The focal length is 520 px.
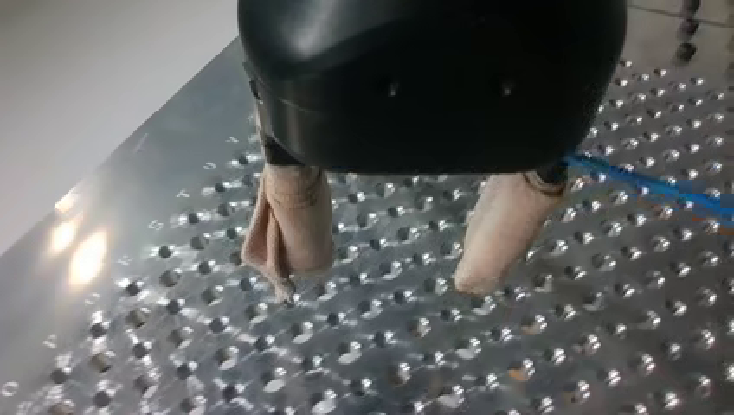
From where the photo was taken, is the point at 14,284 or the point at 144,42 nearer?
the point at 14,284

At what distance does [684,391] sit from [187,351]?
0.18m

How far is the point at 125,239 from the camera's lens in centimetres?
22.4

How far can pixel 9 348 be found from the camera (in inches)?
7.53

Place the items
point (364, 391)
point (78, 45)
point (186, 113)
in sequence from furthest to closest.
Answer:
1. point (78, 45)
2. point (186, 113)
3. point (364, 391)

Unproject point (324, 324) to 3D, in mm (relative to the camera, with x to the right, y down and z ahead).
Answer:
(-19, 38, 201)

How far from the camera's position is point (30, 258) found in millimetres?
216

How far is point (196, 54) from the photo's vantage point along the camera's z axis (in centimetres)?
31.6

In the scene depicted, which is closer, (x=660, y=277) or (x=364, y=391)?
(x=364, y=391)

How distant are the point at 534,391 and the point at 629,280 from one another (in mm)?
67

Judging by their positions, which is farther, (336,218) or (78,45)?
(78,45)

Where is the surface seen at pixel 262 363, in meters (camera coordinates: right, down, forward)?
(-0.040, 0.051, 0.190)

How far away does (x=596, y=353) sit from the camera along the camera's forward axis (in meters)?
0.20

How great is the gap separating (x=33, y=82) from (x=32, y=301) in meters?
0.15

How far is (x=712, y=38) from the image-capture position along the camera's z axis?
1.079ft

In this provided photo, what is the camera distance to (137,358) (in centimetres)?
19.0

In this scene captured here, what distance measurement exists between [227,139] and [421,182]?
0.10m

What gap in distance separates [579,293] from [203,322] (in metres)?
0.15

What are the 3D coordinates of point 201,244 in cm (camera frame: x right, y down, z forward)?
(-7.3, 0.9, 22.3)

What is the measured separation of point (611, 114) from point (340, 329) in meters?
0.19

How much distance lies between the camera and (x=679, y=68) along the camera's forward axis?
30.9cm

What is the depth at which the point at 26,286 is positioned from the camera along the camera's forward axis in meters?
0.21

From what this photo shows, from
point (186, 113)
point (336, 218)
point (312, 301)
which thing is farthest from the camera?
point (186, 113)
